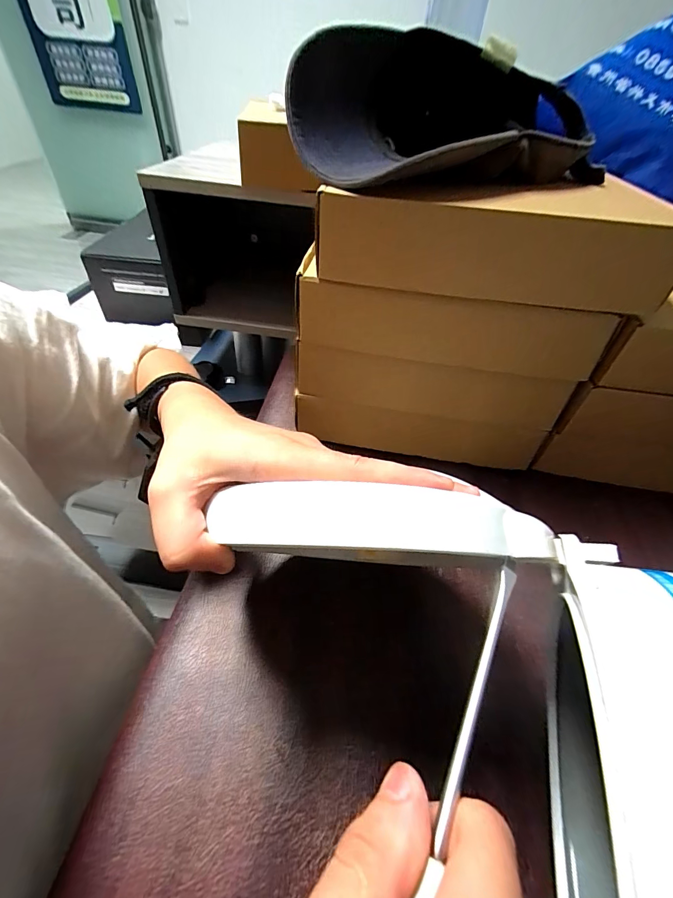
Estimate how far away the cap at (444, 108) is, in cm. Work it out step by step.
Edges: (285, 118), (580, 108)
Actual span ≈ 25.9 cm
Apparent span = √((580 − 285)² + (118 − 108)²) = 295 px
Focal length ≈ 370 px
Depth = focal length × actual span ÷ apparent span = 370 × 25.9 ÷ 295 = 32.5 cm
